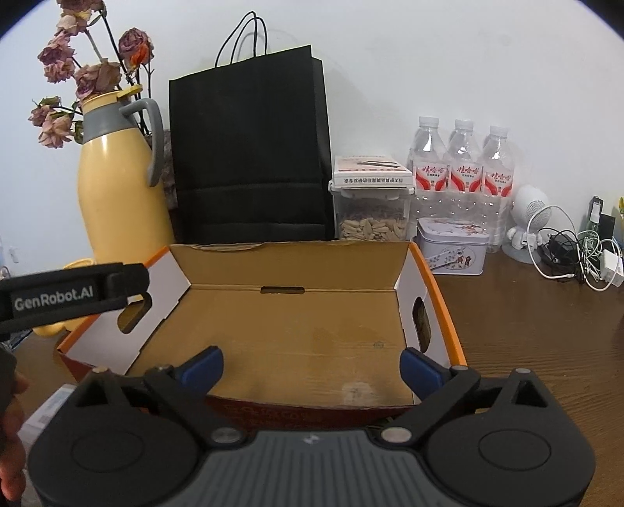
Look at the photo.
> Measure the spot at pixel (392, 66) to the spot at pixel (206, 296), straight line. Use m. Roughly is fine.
0.47 meters
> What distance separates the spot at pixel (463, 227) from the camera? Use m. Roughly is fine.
0.39 meters
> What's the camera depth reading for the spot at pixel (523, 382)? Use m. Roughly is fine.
0.07 meters
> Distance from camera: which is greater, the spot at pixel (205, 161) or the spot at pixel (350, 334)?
the spot at pixel (205, 161)
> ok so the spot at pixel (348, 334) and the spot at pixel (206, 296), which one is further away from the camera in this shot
the spot at pixel (206, 296)
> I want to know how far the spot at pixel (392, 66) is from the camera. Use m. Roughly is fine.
0.37 meters
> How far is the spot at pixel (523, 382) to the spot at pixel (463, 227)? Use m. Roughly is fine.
0.37 meters
